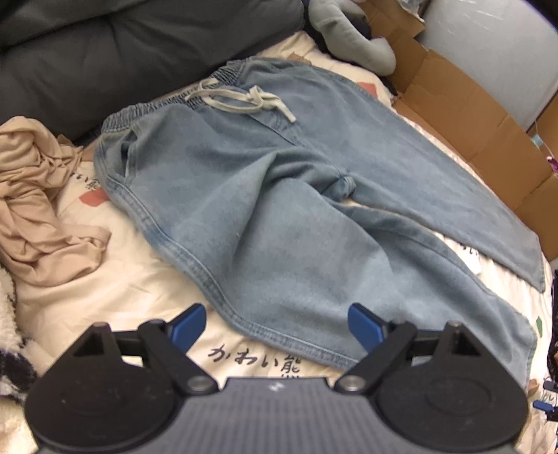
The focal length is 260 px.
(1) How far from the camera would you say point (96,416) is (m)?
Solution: Estimated at 0.037 meters.
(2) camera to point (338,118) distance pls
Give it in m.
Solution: 0.414 meters.
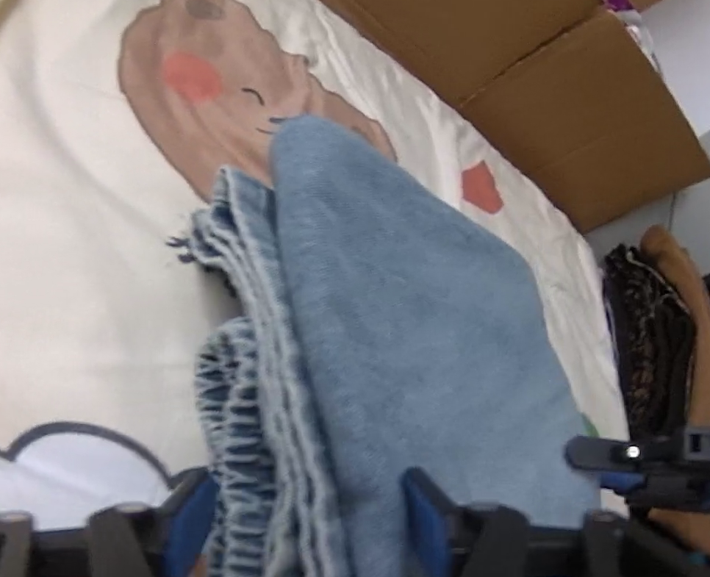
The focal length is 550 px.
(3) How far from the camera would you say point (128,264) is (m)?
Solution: Estimated at 0.206 meters.
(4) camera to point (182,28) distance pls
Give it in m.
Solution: 0.276 meters.
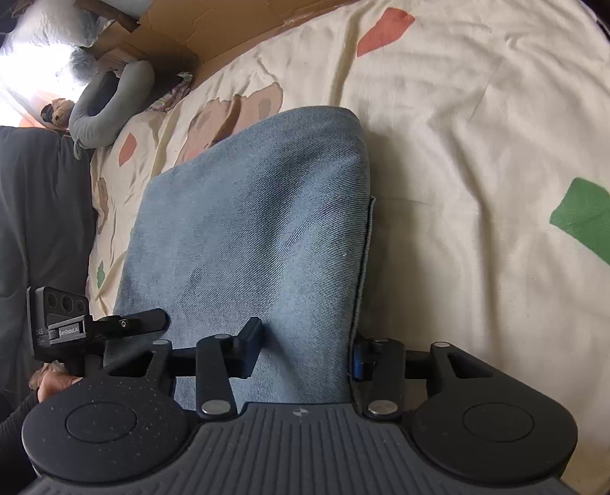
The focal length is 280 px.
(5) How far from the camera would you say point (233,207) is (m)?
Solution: Estimated at 0.164 meters.
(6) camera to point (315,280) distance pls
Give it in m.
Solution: 0.117 meters.
